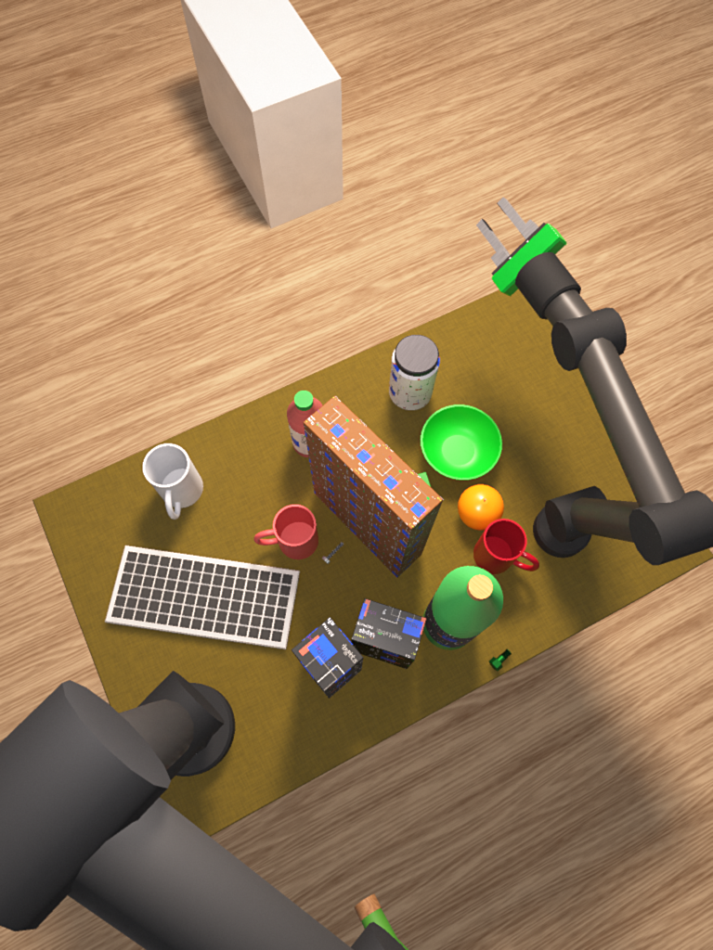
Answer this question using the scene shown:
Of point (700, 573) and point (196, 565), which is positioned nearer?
point (196, 565)

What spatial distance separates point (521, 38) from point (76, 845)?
298.9cm

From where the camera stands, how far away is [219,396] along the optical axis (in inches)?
83.68

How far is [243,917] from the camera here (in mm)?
497

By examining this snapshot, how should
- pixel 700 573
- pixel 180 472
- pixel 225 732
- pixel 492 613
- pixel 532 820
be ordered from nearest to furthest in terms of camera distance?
pixel 492 613, pixel 225 732, pixel 180 472, pixel 532 820, pixel 700 573

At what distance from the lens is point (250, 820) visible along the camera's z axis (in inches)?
68.18

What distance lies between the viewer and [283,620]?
116.1 cm

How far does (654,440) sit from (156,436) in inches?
60.26

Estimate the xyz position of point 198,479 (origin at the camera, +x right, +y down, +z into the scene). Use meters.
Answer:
(-0.272, 0.007, 1.214)

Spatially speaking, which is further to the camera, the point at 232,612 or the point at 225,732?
the point at 232,612

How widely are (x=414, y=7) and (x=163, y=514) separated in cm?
241.8

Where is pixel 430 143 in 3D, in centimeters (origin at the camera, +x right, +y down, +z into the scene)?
(25.7, -115.7, 246.6)

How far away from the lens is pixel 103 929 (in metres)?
1.651

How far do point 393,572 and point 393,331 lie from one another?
118.3cm

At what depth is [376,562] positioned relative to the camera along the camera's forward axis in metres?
1.209

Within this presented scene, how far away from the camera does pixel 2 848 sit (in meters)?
0.421

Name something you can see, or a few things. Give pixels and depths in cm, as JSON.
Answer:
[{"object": "jar", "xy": [413, 372], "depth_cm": 117.6}]

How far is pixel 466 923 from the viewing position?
1.660m
